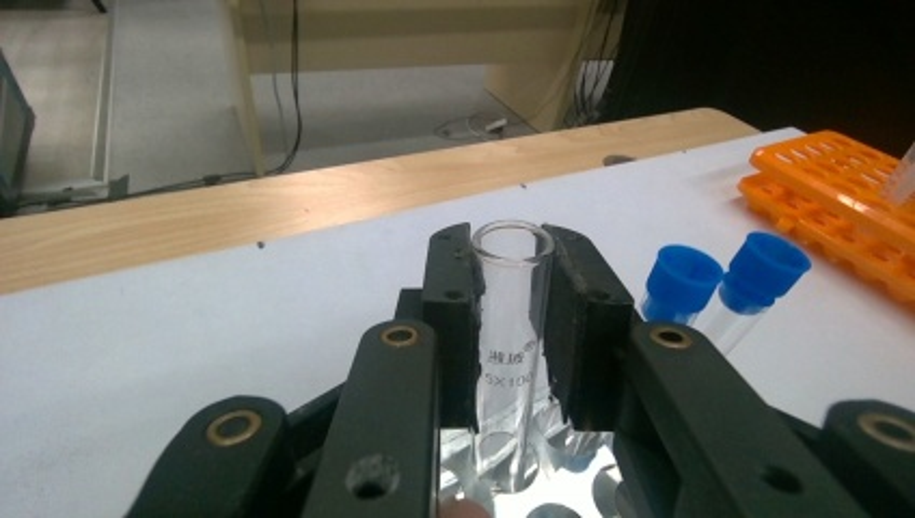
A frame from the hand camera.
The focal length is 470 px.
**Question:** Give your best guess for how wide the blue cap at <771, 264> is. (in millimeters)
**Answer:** I'd say 15 mm.

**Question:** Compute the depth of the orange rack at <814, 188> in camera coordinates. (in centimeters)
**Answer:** 33.8 cm.

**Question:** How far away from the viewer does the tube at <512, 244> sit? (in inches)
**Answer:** It's 4.1 in away.

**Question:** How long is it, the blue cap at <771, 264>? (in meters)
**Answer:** 0.022 m or so.

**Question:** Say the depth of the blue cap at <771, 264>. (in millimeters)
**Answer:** Depth: 120 mm.

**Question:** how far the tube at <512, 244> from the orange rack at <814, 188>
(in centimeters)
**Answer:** Around 34.3 cm.

